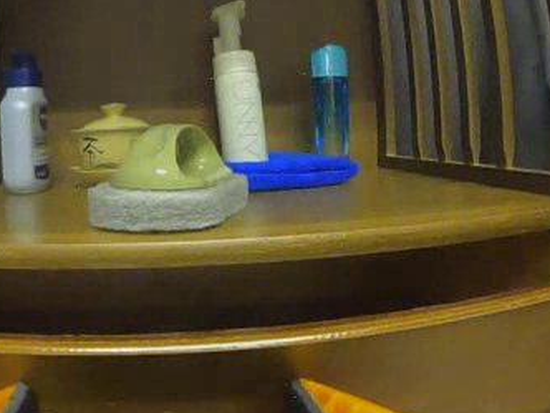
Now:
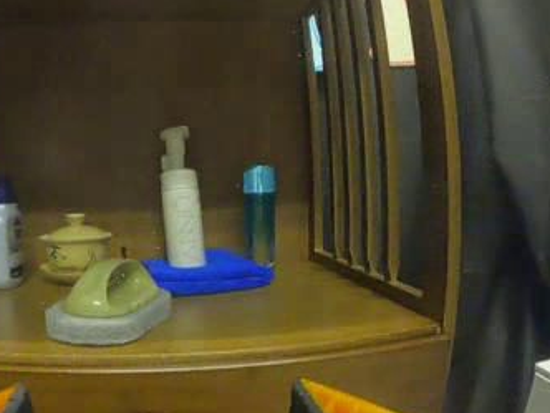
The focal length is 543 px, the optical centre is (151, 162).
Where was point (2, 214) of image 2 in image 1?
[25, 99]
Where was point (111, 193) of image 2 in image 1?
[149, 93]
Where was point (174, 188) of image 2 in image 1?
[230, 72]
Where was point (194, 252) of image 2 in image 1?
[256, 146]
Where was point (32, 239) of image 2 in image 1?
[60, 135]
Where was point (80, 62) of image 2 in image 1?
out of view
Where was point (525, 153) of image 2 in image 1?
out of view
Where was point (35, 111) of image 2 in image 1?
out of view
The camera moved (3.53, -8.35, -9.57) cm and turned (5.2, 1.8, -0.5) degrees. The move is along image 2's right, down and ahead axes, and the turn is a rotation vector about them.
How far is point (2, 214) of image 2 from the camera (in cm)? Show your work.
Match in image 1: (25, 99)
Lens distortion: too large to triangulate
Depth by eye ≈ 55.5 cm
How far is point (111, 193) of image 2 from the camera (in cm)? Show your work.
Match in image 1: (149, 93)
Lens distortion: too large to triangulate
Depth by eye ≈ 69.6 cm
